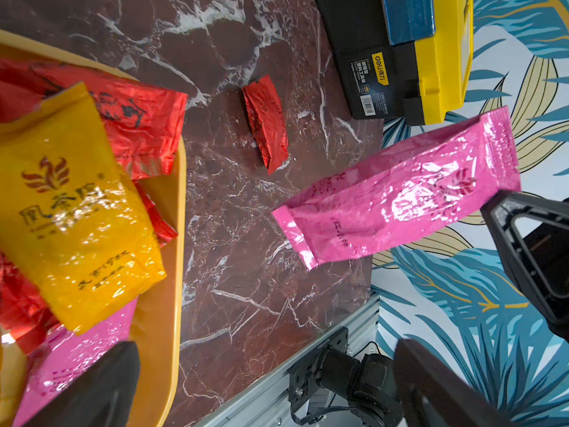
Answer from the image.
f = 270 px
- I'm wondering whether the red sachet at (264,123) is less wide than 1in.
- No.
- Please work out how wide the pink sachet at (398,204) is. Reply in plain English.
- The physical width of the pink sachet at (398,204) comes out to 2.2in.
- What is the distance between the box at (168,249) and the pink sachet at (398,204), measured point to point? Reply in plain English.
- A straight line from the box at (168,249) to the pink sachet at (398,204) would be 6.2in long.
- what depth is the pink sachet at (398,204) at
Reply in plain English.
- Along the camera's viewing axis, the pink sachet at (398,204) is 6.2in out.
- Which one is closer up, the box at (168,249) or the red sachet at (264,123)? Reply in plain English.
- From the camera's viewpoint, the closer of the box at (168,249) and the red sachet at (264,123) is the box.
